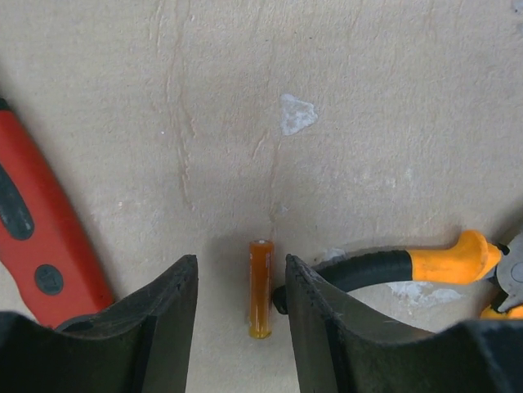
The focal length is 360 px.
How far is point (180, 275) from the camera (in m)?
0.11
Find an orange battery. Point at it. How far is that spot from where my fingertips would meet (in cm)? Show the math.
Where the fingertips would meet: at (241, 264), depth ≈ 14.8 cm
Orange battery: at (260, 246), depth ≈ 15.4 cm
Ahead = object depth − fingertip depth = 15.4 − 14.8 = 0.6 cm
Right of the fingertips ≈ 0.8 cm
Down from the fingertips ≈ -0.7 cm
Straight-line distance = √(ahead² + right² + down²) = √(0.6² + 0.8² + (-0.7)²) = 1.2 cm
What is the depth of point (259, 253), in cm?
15.4
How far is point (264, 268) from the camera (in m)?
0.15
